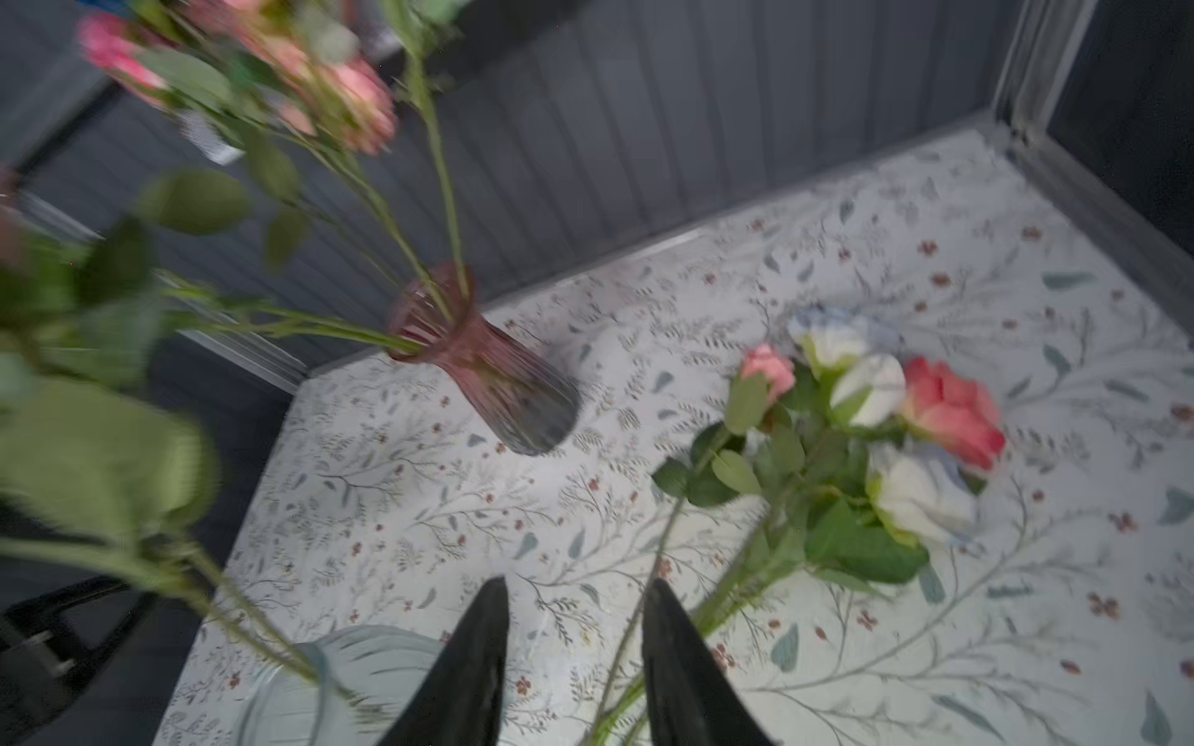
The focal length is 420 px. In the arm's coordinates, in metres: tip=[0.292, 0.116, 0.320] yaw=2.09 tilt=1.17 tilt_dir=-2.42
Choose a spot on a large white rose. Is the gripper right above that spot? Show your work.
Large white rose: at (922, 501)
Spot straight below the gripper: (747, 676)
Offset right in the image ≈ 0.140 m
Offset up in the image ≈ 0.084 m
Image right, in the arm's axes = (cos(yaw), sin(yaw)) = (cos(2.09), sin(2.09)) = (-0.496, 0.868)
Image up, in the arm's axes = (-sin(yaw), cos(yaw)) = (-0.868, -0.496)
Move = offset right · image right + offset up · image up = 0.140 · (-0.496, 0.868) + 0.084 · (-0.868, -0.496) = (-0.142, 0.080) m
Goal = tip + move = (0.292, 0.116) + (-0.142, 0.080) = (0.150, 0.196) m
Distance to move = √((-0.142)² + 0.080²) = 0.163 m
Lined up (within 0.02 m)? 0.163 ≥ 0.02, so no
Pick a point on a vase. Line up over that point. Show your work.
Vase: at (524, 397)
Spot straight below the gripper: (747, 676)
Offset right in the image ≈ -0.153 m
Offset up in the image ≈ 0.220 m
Image right, in the arm's axes = (cos(yaw), sin(yaw)) = (cos(2.09), sin(2.09)) = (-0.496, 0.868)
Image up, in the arm's axes = (-sin(yaw), cos(yaw)) = (-0.868, -0.496)
Move = offset right · image right + offset up · image up = -0.153 · (-0.496, 0.868) + 0.220 · (-0.868, -0.496) = (-0.115, -0.242) m
Goal = tip + move = (0.292, 0.116) + (-0.115, -0.242) = (0.177, -0.126) m
Distance to move = √((-0.115)² + (-0.242)²) = 0.268 m
Lined up before moving (within 0.02 m)? 0.268 ≥ 0.02, so no
